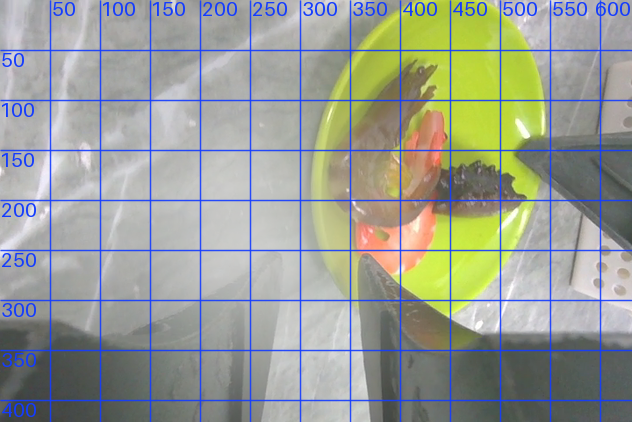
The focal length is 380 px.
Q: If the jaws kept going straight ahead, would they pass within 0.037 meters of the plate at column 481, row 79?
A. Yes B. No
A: B. No
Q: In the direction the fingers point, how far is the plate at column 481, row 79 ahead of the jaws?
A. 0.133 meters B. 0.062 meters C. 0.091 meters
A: C. 0.091 meters
